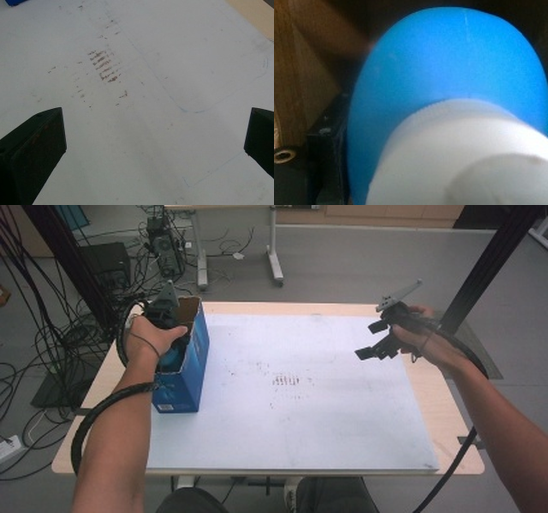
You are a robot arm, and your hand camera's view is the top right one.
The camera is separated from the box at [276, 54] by 7.6 cm.
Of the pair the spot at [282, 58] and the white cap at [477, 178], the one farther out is the spot at [282, 58].
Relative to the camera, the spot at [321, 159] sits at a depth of 7.6 cm.
